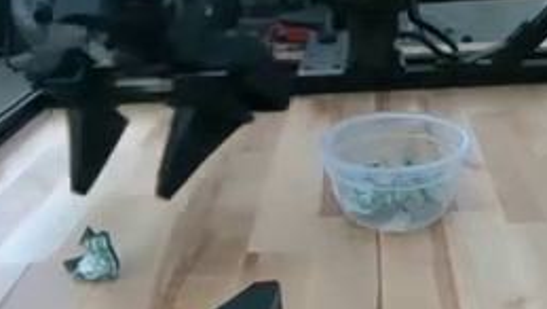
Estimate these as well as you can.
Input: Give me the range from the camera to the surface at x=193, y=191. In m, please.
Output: 0.546 m
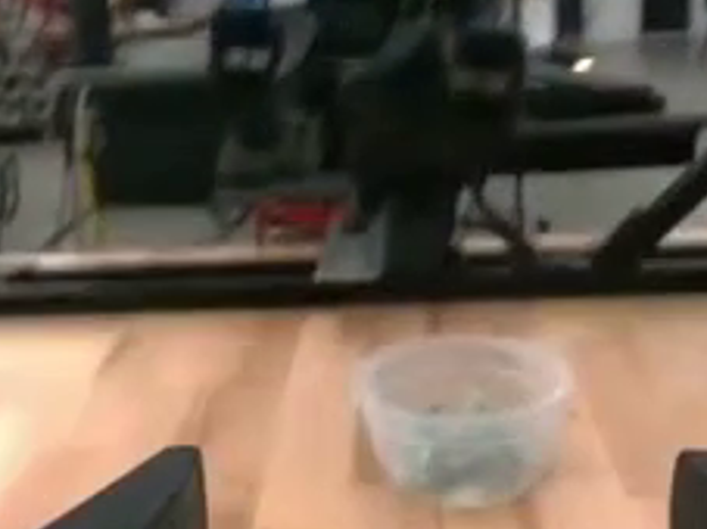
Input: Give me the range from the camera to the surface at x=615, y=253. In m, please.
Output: 0.754 m
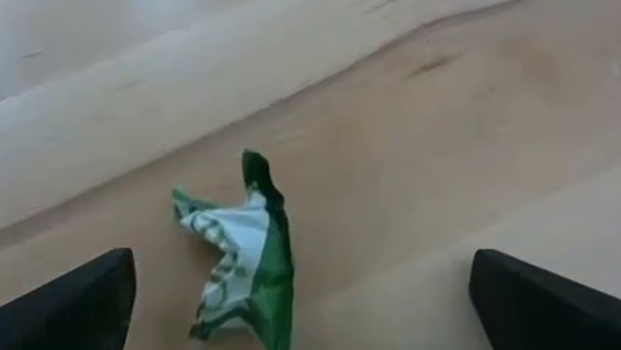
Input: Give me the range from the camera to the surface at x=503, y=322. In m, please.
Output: 0.098 m
